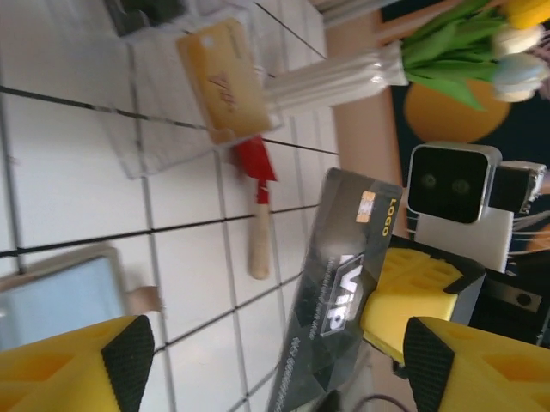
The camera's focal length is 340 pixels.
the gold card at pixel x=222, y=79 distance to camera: 10.7 inches
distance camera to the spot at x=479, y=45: 13.7 inches
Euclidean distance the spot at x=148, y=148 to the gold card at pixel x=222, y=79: 3.5 inches
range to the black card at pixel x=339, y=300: 4.9 inches
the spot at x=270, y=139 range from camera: 18.9 inches
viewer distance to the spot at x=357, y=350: 5.6 inches
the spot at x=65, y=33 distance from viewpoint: 9.5 inches
